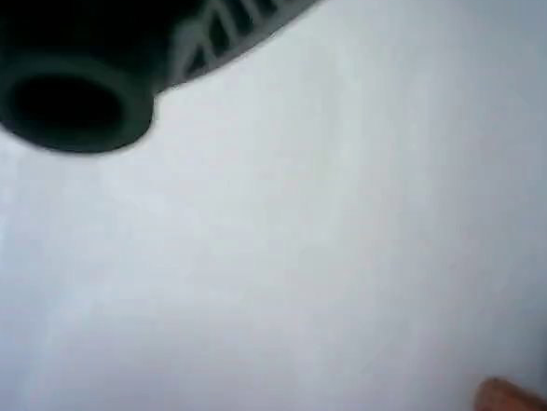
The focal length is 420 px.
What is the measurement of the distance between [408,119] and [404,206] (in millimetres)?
42

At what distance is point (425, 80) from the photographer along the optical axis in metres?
0.189

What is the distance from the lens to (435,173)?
0.655ft

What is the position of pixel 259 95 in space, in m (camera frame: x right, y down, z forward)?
(-0.006, -0.050, 0.192)

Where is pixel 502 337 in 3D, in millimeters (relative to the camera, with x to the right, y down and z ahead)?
(123, 71, 223)

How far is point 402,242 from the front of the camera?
0.690 ft

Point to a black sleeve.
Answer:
(68, 102)

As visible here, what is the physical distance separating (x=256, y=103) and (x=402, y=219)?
0.090m

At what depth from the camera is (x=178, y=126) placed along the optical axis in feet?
0.647

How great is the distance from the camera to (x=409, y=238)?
0.210m

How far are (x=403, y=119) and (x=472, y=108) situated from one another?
0.031 m

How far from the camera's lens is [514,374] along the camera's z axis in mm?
228

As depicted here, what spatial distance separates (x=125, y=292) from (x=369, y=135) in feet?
0.486

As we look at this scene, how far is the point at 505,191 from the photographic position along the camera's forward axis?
20.1cm

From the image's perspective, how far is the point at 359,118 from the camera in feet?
0.637
